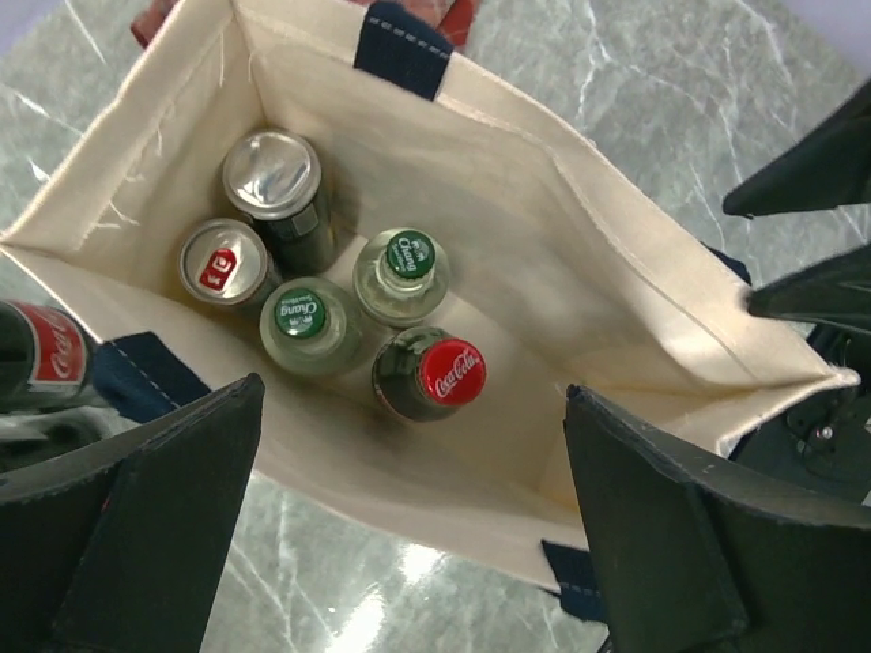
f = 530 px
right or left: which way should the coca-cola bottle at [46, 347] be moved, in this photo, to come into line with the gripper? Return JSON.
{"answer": "right"}
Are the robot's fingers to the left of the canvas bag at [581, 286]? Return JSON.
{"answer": true}
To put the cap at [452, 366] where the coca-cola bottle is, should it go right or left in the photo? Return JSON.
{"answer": "left"}
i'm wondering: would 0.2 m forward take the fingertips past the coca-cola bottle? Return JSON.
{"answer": true}
